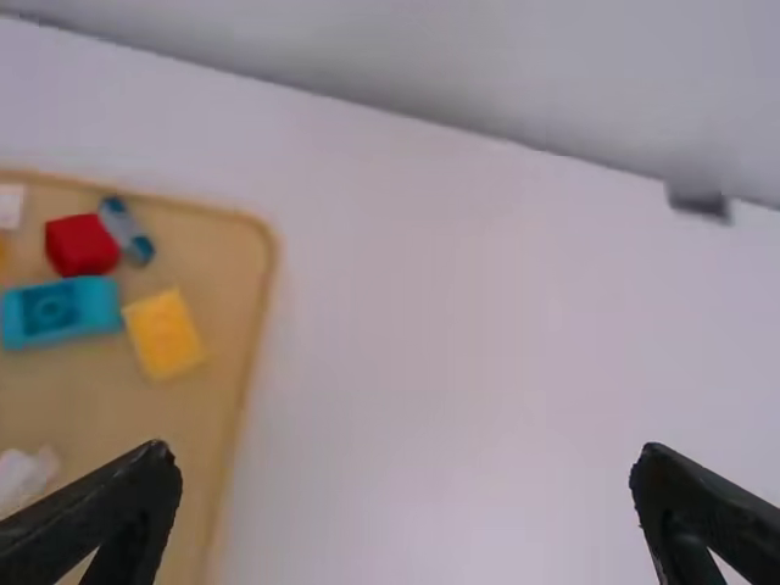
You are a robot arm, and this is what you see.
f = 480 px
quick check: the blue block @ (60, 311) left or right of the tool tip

left

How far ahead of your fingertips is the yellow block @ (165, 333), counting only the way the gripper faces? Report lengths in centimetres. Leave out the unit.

17.1

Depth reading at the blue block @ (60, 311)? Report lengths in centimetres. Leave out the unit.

27.2

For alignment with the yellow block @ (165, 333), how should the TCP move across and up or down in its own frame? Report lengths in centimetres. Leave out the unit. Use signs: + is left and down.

(13.9, 6.9)

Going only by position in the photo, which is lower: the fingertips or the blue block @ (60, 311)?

the fingertips

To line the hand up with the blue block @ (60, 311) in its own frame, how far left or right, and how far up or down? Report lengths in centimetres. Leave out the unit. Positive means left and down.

(19.7, 5.4)

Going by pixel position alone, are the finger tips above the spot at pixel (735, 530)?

yes

